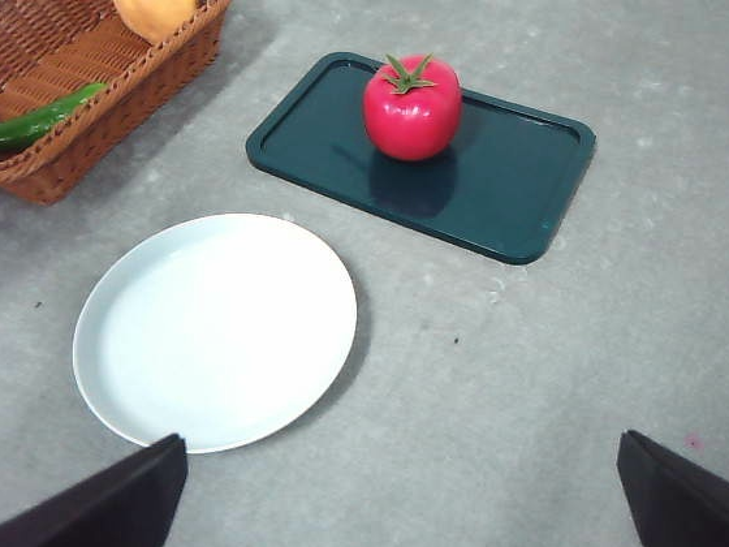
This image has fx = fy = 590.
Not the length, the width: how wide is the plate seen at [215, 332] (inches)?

7.2 in

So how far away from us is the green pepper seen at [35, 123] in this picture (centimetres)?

46.5 cm

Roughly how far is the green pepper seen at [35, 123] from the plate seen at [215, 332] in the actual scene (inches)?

9.4 in

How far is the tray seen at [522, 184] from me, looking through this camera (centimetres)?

47.4 cm

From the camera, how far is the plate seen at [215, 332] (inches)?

15.8 in

